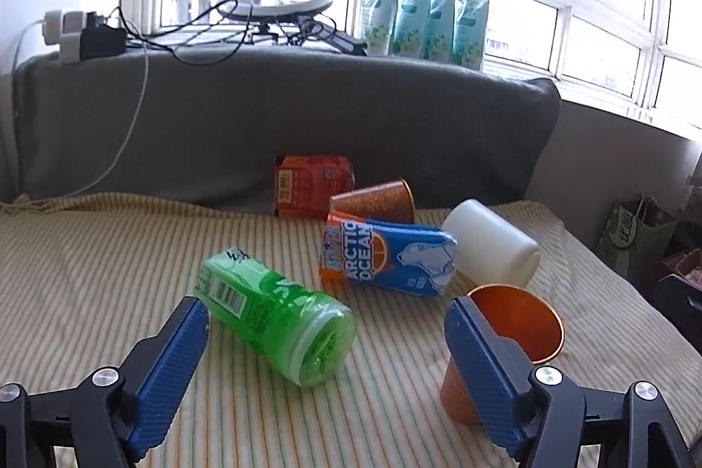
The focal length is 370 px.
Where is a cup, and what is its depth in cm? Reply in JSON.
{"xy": [389, 202], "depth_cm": 39.3}
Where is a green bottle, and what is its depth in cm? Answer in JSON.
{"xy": [305, 330], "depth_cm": 22.4}
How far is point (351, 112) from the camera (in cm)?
47.5
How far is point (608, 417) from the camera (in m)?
0.054
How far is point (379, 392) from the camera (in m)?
0.244
